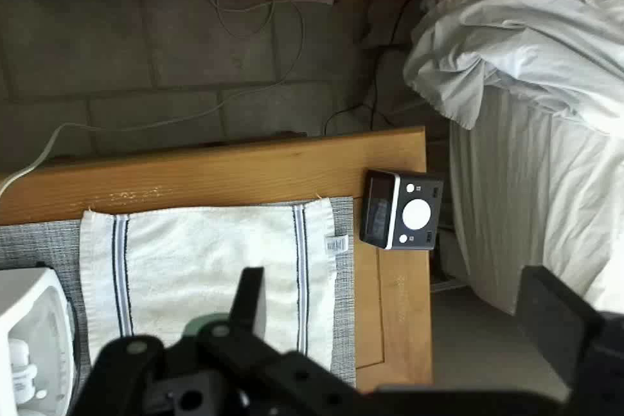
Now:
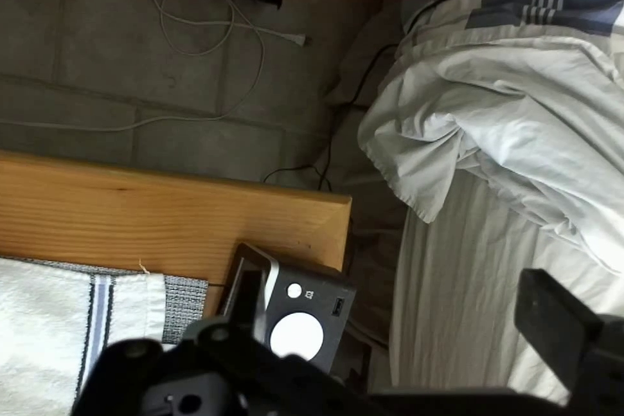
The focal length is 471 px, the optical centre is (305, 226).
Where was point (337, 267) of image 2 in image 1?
[424, 171]
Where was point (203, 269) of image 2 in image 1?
[348, 190]
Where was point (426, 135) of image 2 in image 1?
[459, 67]
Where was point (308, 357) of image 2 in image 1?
[423, 224]
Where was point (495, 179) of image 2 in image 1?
[514, 87]
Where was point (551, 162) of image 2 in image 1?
[551, 70]
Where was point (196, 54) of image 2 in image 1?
[251, 35]
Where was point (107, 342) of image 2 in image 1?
[307, 242]
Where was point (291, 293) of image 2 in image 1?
[408, 190]
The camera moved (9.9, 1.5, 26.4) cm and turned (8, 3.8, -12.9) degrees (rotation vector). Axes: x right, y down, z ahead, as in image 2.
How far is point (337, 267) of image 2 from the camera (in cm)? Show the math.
In image 1: (424, 171)
Lens distortion: small
With the camera's turn undone = (424, 171) rotated by (-8, -3.8, 12.9) degrees = (393, 261)
Disparity in x = 393 - 337 = 56 px
Pixels from centre = 393 - 305 = 88 px
Depth = (focal length * move right - pixels from centre * move ahead) / disparity = (471 * 9.9 - 88 * 26.4) / 56 = (4662.9 - 2323.2) / 56 = 2339.7 / 56 = 41.8 cm
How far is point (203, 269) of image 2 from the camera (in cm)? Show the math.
In image 1: (348, 190)
Lens distortion: small
With the camera's turn undone = (348, 190) rotated by (-8, -3.8, 12.9) degrees = (316, 262)
Disparity in x = 316 - 203 = 113 px
Pixels from centre = 316 - 305 = 11 px
Depth = (focal length * move right - pixels from centre * move ahead) / disparity = (471 * 9.9 - 11 * 26.4) / 113 = (4662.9 - 290.4) / 113 = 4372.5 / 113 = 38.7 cm
